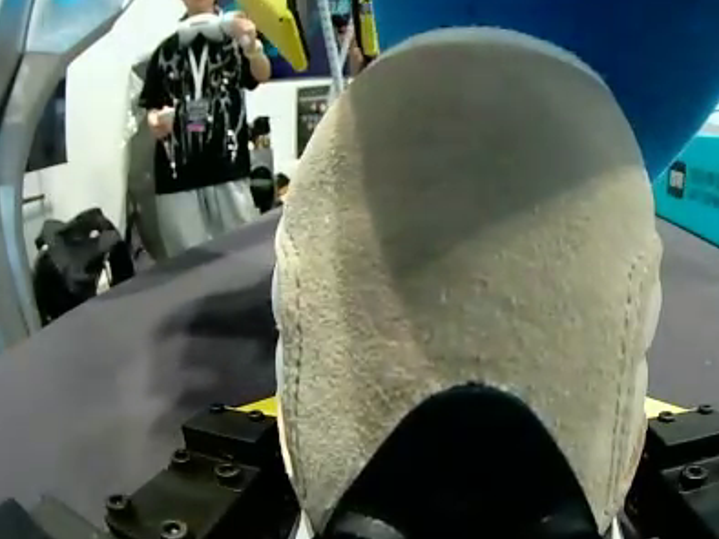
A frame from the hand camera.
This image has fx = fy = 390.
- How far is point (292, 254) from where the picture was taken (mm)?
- Approx. 70 mm.
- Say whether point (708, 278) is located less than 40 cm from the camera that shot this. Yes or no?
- Yes.
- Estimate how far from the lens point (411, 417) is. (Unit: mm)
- Approx. 57 mm.
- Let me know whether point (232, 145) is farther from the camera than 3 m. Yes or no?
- No.
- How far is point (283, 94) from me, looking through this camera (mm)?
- Approx. 4438 mm.
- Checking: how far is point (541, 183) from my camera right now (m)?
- Approx. 0.053 m.
